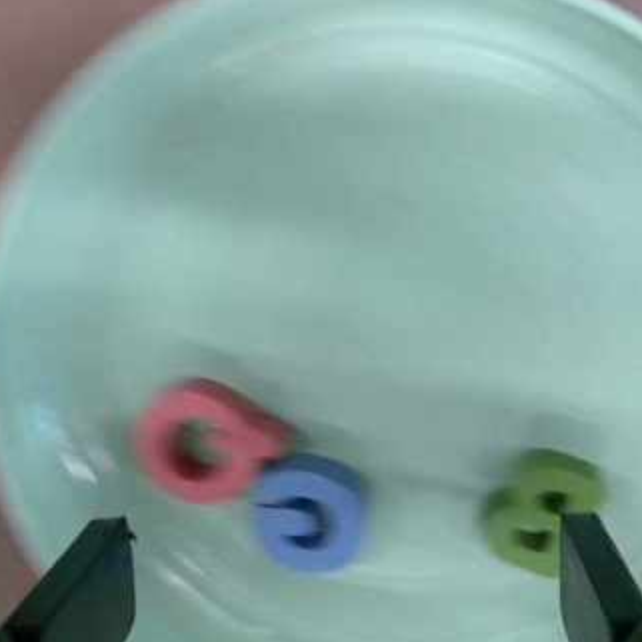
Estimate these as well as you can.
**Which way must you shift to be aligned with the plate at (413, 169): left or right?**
right

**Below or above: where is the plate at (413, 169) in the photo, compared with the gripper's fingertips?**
above

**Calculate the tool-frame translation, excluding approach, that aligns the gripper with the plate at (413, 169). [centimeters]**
1.5 centimetres right, then 7.6 centimetres up

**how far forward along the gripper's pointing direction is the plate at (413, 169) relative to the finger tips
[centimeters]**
2.7 centimetres

